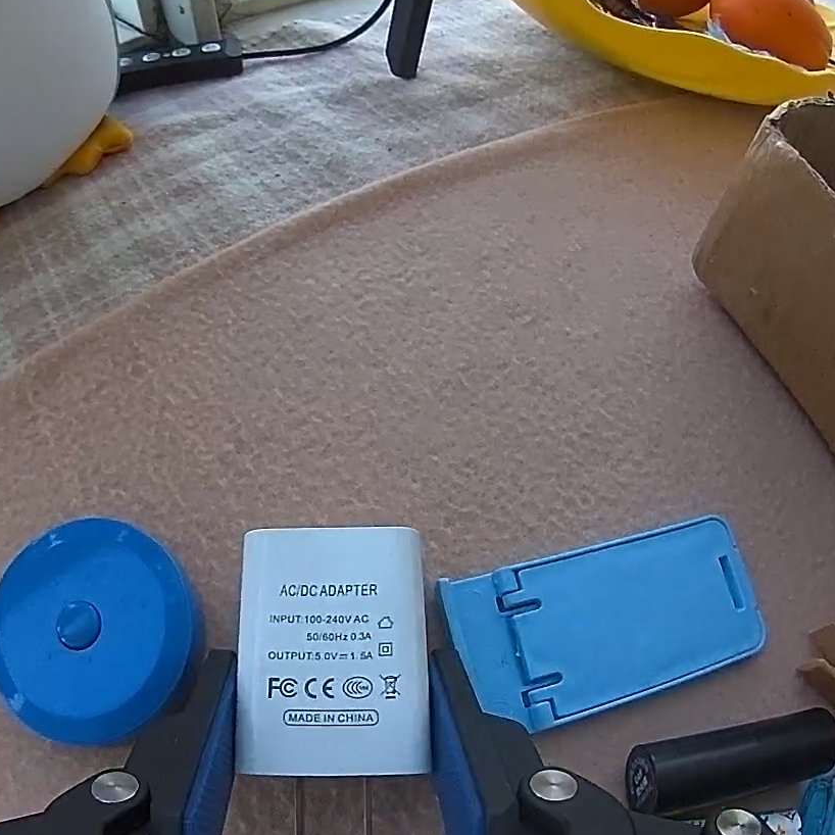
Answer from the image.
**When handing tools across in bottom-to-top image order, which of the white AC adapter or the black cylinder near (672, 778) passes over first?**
the black cylinder

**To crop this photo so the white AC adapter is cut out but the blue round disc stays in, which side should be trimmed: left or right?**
right

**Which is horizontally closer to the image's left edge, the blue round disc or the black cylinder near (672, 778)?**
the blue round disc

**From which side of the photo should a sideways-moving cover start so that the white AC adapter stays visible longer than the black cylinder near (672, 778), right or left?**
right

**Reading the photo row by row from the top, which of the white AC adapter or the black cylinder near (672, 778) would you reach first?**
the white AC adapter

